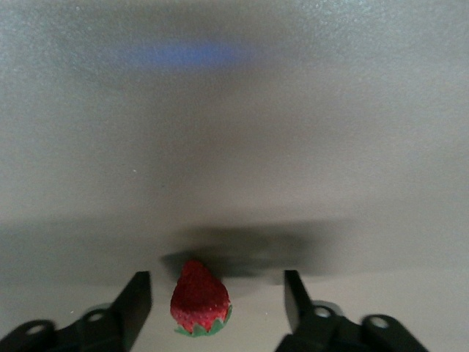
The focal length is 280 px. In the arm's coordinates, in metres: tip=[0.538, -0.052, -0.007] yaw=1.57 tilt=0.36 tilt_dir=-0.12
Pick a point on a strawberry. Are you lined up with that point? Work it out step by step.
Strawberry: at (201, 308)
Where the gripper would land: (217, 280)
Error right in the image ≈ -0.005 m
Error up in the image ≈ 0.006 m (measured parallel to the ground, though from here the point appears below the landing spot)
Image right, in the arm's axes = (cos(yaw), sin(yaw)) = (cos(1.57), sin(1.57)) = (0.001, 1.000)
Image up, in the arm's axes = (-sin(yaw), cos(yaw)) = (-1.000, 0.001)
Move = error right × image right + error up × image up = -0.005 × (0.001, 1.000) + 0.006 × (-1.000, 0.001) = (-0.006, -0.005) m
Target = tip + move = (0.538, -0.052) + (-0.006, -0.005) = (0.532, -0.057) m
Length of the move = √((-0.006)² + (-0.005)²) = 0.008 m
Lined up (within 0.02 m)? 0.008 < 0.02, so yes
